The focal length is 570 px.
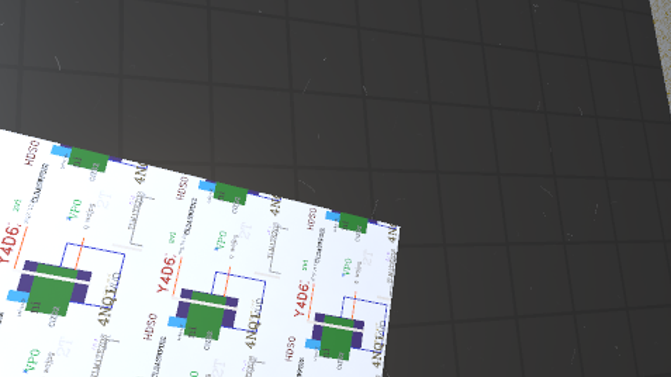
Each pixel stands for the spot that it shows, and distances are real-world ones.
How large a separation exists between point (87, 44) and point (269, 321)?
0.213 m

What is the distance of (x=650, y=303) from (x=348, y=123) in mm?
308

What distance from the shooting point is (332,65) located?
0.435 meters

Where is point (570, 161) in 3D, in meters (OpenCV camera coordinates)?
(0.203, -0.024, 0.495)

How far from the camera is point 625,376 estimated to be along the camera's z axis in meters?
0.461

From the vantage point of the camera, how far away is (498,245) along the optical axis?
44.8 centimetres

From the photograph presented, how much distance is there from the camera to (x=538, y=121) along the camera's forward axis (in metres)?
0.492

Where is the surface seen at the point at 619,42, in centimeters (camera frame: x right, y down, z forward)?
(27.2, -13.9, 55.1)

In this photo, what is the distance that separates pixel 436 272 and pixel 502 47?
21.0 centimetres

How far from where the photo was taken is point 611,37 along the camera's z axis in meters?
0.549

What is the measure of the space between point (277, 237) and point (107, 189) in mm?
111

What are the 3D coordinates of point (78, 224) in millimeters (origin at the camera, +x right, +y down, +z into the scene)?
(-154, 22, 347)

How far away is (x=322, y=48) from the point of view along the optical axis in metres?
0.435

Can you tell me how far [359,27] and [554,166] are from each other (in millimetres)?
202

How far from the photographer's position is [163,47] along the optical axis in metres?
0.393

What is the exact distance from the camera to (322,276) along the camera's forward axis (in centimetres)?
39.2

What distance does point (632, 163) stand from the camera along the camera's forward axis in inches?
20.46
